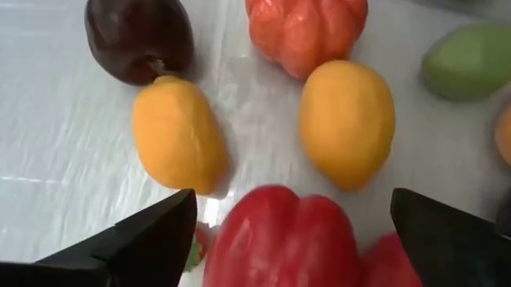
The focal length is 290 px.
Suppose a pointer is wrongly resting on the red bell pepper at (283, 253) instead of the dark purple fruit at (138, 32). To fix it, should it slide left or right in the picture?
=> left
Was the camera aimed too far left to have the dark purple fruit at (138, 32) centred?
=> no
